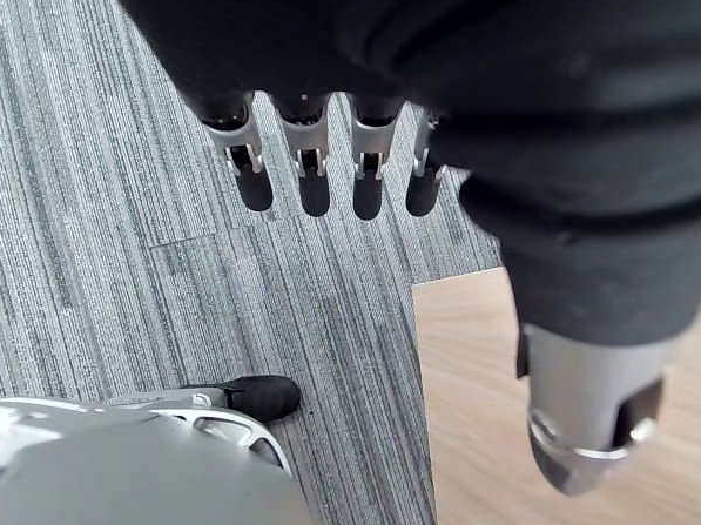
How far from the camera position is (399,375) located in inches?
24.54

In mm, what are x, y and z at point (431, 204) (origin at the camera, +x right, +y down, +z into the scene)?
(33, -23, 145)

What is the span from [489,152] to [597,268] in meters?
0.021

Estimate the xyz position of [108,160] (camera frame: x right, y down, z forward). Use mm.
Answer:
(-363, -153, 549)

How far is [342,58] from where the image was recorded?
0.056m

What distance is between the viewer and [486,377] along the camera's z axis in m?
0.410

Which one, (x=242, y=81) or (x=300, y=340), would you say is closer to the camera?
(x=242, y=81)

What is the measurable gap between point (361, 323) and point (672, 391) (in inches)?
17.29

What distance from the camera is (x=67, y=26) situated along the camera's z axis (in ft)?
1.844

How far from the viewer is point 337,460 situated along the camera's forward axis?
1.886ft

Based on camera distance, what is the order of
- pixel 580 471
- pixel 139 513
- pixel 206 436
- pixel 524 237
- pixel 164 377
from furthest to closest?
pixel 164 377, pixel 206 436, pixel 139 513, pixel 580 471, pixel 524 237

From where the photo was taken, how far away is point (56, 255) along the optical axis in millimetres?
513

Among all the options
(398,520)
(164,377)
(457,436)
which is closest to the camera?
(457,436)

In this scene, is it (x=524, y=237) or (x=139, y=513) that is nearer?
(x=524, y=237)

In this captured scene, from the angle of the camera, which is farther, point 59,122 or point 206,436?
point 59,122

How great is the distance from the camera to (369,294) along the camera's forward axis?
630 mm

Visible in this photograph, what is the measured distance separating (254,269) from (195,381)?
0.625 feet

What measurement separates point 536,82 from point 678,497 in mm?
313

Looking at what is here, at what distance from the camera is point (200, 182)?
580 mm

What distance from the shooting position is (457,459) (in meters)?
0.482

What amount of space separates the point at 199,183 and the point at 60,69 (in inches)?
10.02

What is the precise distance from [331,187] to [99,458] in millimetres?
527

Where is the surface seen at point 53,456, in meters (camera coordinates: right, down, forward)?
(-0.137, 0.090, 0.163)
